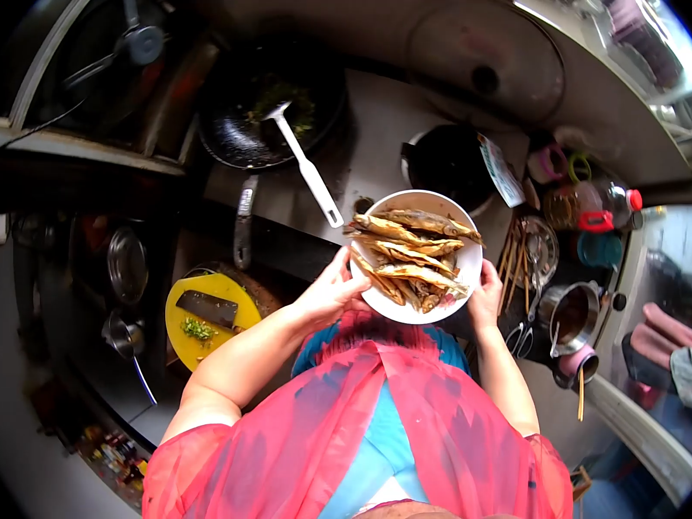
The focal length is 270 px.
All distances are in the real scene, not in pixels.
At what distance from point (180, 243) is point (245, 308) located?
310mm

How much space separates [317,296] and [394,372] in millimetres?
145

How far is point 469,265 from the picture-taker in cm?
34.1

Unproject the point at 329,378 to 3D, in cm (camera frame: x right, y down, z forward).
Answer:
(-1.8, 12.7, 26.4)

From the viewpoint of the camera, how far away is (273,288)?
28.32 inches

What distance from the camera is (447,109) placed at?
495 millimetres

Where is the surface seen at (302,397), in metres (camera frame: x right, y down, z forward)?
(-0.044, 0.137, 0.237)

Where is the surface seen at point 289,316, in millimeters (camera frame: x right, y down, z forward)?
(-75, 75, 341)

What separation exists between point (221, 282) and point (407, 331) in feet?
1.656

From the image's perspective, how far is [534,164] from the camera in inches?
19.68

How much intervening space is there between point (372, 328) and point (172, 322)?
65.1 cm

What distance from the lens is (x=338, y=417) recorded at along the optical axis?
20.7 centimetres

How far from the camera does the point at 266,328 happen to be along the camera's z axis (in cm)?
33.7

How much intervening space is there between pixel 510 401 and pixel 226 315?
680mm

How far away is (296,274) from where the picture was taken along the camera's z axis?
2.325 ft

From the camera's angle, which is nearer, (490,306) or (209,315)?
(490,306)

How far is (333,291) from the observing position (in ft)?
1.152

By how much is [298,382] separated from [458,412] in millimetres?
170

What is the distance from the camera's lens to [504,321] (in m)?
0.561
